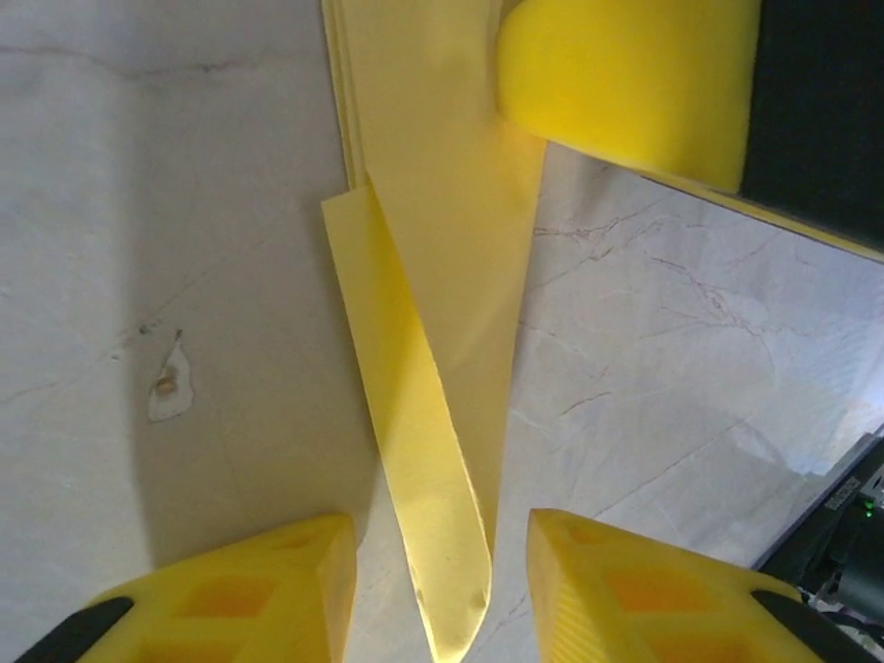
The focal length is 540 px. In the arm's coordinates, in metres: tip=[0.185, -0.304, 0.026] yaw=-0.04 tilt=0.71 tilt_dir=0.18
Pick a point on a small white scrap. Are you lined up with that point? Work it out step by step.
Small white scrap: at (170, 399)
Spot straight below the gripper: (422, 526)
Error right in the picture ≈ -0.035 m
Error up in the picture ≈ 0.034 m
Picture right, in the arm's axes = (cos(yaw), sin(yaw)) = (cos(-0.04), sin(-0.04)) = (0.999, -0.040)
Picture up, in the arm's axes = (-sin(yaw), cos(yaw)) = (0.040, 0.999)
Move = error right · picture right + error up · picture up = -0.035 · (0.999, -0.040) + 0.034 · (0.040, 0.999) = (-0.034, 0.035) m
Target = tip + move = (0.185, -0.304) + (-0.034, 0.035) = (0.151, -0.269) m
Distance to move = √((-0.034)² + 0.035²) = 0.049 m
Lined up (within 0.02 m)? 0.049 ≥ 0.02, so no
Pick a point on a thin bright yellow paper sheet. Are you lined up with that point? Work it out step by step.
Thin bright yellow paper sheet: at (431, 228)
Spot straight below the gripper: (422, 526)
Error right in the picture ≈ 0.004 m
Error up in the picture ≈ 0.052 m
Picture right, in the arm's axes = (cos(yaw), sin(yaw)) = (cos(-0.04), sin(-0.04)) = (0.999, -0.040)
Picture up, in the arm's axes = (-sin(yaw), cos(yaw)) = (0.040, 0.999)
Move = error right · picture right + error up · picture up = 0.004 · (0.999, -0.040) + 0.052 · (0.040, 0.999) = (0.006, 0.052) m
Target = tip + move = (0.185, -0.304) + (0.006, 0.052) = (0.191, -0.252) m
Distance to move = √(0.006² + 0.052²) = 0.052 m
Lined up (within 0.02 m)? 0.052 ≥ 0.02, so no
